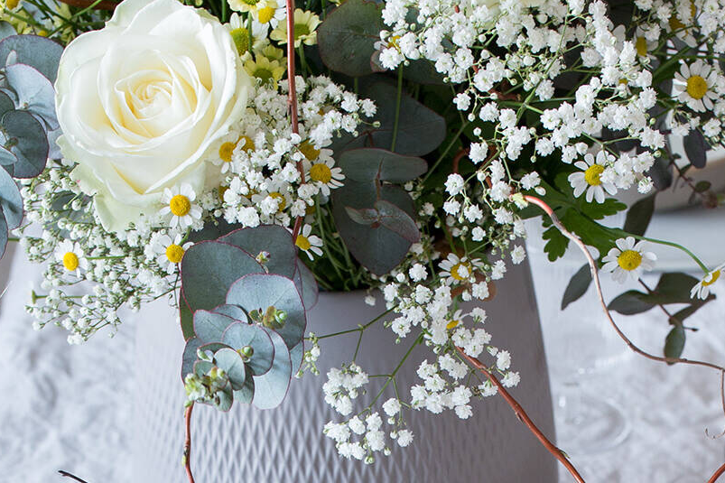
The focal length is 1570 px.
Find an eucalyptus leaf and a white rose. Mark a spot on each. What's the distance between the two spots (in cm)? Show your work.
Eucalyptus leaf: at (209, 277), depth: about 48.7 cm
White rose: at (148, 104), depth: about 49.7 cm
Gap in the image plane: about 5.8 cm
Depth gap = 49.7 - 48.7 = 1.0 cm
Total distance = sqrt(gap in the image plane^2 + depth gap^2) = sqrt(5.8^2 + 1.0^2) = 5.9 cm
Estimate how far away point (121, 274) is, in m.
0.54
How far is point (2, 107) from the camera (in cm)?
49.6
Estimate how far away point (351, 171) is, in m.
0.52
